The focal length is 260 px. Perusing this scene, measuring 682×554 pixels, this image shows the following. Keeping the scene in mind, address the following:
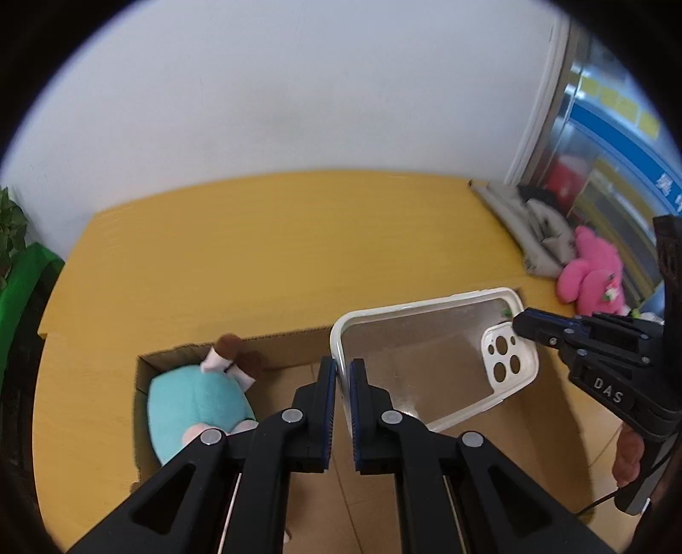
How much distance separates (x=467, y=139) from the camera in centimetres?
55.3

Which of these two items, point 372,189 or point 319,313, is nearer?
point 319,313

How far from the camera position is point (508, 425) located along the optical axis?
23.7 cm

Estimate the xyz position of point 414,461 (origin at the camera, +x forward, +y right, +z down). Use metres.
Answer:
(0.056, 0.019, 0.044)

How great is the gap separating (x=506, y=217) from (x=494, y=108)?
1.055 ft

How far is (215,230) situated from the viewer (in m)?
0.412

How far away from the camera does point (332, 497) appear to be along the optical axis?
0.186 m

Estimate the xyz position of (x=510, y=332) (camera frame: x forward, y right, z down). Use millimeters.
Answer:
(160, 121, 29)

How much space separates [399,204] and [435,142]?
0.797 feet

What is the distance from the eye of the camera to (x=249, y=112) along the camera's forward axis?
0.413 meters

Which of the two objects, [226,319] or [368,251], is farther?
[368,251]

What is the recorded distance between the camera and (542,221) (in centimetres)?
44.6

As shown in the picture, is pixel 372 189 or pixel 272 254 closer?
pixel 272 254

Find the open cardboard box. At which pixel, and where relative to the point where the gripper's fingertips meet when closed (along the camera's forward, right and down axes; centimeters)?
(290, 341), offset (9.4, -4.7, 0.9)

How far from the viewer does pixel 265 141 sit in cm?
47.8

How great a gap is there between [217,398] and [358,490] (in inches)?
6.06

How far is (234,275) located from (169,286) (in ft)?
0.360

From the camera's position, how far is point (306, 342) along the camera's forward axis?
0.233m
